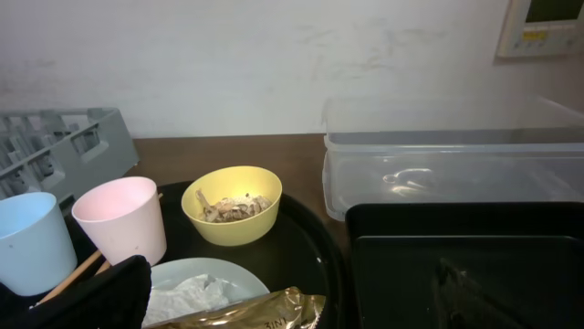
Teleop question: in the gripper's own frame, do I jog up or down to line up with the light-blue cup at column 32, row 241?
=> Down.
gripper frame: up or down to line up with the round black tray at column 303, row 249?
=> Down.
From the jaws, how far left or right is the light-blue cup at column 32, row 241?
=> Left: 238 millimeters.
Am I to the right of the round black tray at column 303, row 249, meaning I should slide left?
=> Nope.
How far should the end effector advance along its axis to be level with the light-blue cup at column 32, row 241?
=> 143 millimeters.
